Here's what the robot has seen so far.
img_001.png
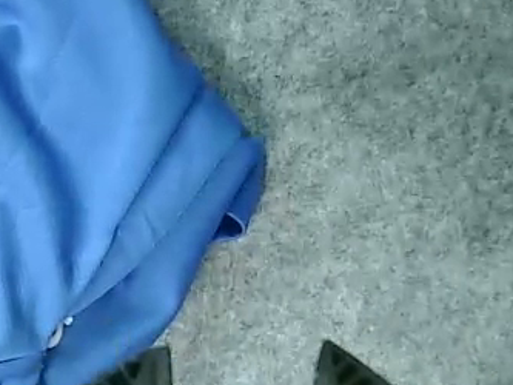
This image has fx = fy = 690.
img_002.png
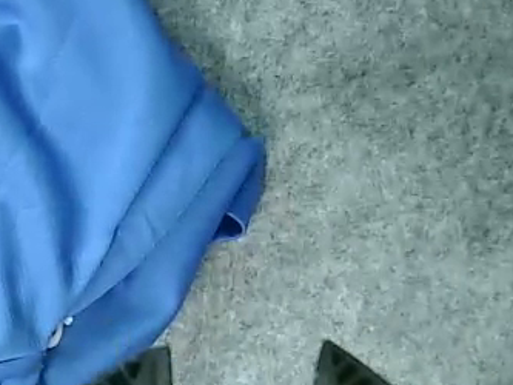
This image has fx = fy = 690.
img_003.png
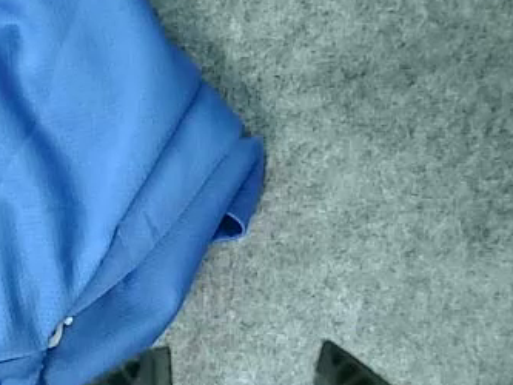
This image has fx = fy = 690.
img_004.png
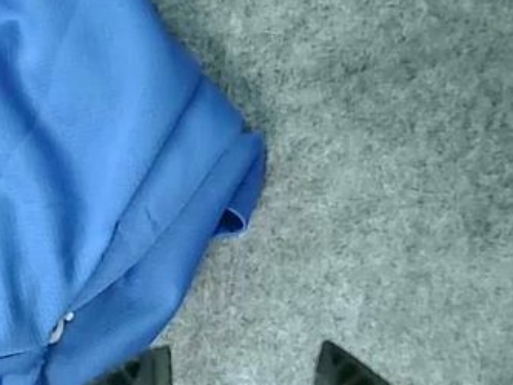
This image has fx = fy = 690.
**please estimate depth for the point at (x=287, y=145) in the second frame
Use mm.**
approximately 231 mm

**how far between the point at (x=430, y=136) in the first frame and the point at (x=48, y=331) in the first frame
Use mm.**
approximately 133 mm

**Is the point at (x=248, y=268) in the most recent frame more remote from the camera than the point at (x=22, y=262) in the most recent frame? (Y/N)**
Y

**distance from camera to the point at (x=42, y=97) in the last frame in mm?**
approximately 206 mm

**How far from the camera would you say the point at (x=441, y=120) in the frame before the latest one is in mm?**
approximately 228 mm

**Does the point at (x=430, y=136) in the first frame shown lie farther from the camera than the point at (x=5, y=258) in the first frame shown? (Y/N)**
Y

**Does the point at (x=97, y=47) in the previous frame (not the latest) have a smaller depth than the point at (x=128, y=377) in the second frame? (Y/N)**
N

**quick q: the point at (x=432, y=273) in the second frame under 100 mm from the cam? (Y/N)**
N

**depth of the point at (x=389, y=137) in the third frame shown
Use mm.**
approximately 229 mm

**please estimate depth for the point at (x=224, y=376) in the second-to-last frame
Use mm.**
approximately 239 mm

